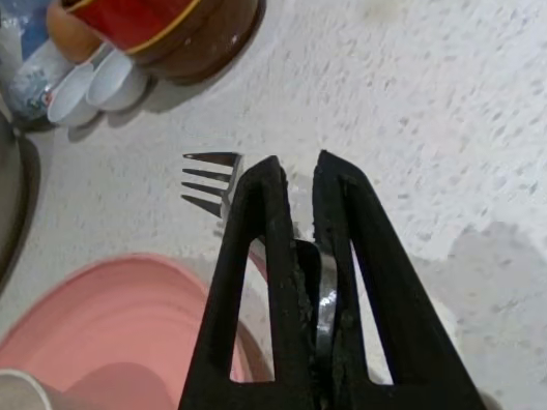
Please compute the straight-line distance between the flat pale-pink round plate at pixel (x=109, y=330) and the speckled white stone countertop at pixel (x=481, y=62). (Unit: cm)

Roughly 19.9cm.

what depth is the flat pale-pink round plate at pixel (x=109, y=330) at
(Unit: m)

It's 0.308m away.

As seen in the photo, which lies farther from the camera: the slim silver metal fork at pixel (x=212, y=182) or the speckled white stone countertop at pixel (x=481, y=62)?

the slim silver metal fork

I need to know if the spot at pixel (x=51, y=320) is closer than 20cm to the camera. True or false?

False.

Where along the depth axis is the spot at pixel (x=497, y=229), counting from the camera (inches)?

It's about 9.1in away.

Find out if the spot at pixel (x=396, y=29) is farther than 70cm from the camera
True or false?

False.

